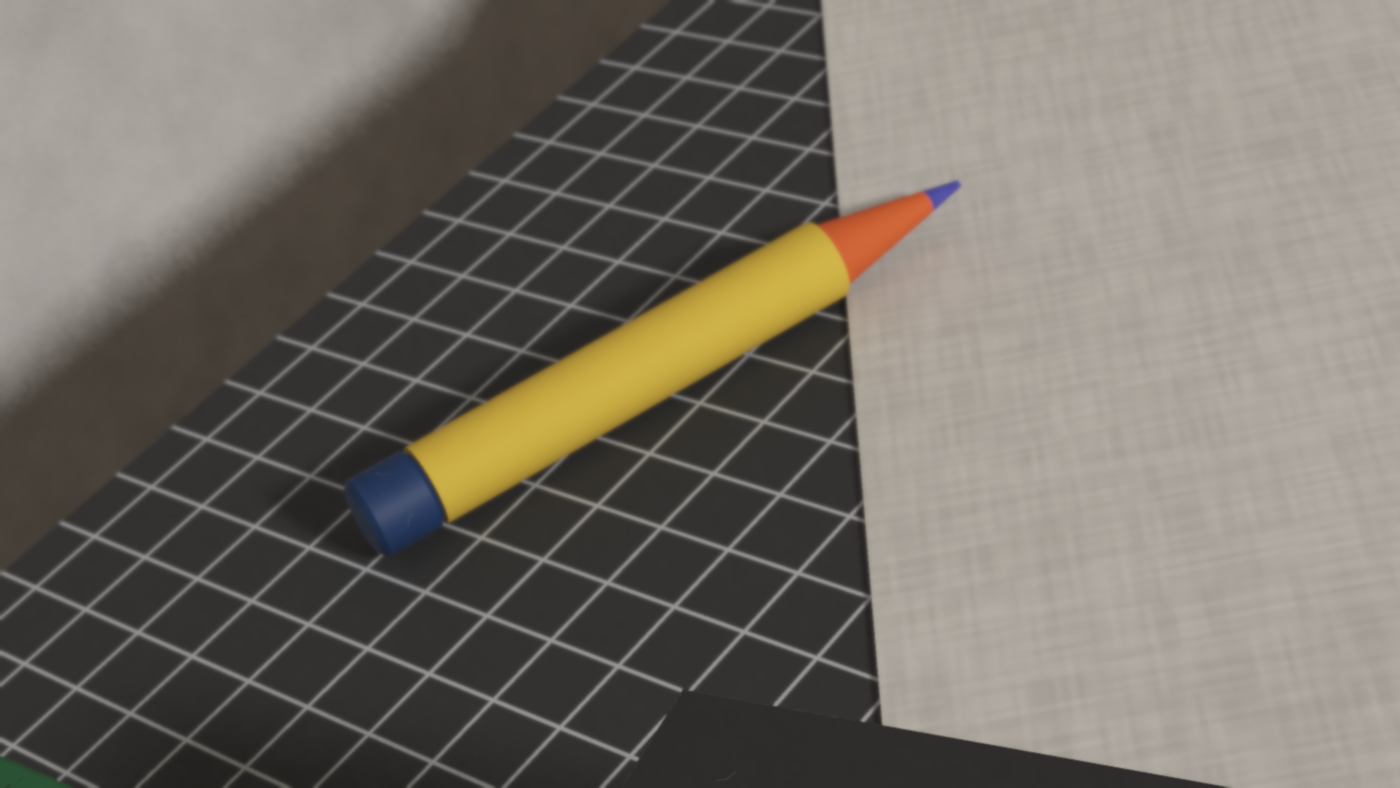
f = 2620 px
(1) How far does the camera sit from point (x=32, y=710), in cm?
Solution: 37.9
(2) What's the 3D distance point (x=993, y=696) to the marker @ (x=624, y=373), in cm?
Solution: 8.6
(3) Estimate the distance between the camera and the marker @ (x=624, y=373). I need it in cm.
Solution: 38.8
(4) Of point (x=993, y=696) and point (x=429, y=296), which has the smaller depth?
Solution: point (x=993, y=696)
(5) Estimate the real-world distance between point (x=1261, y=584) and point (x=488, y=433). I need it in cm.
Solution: 11.5
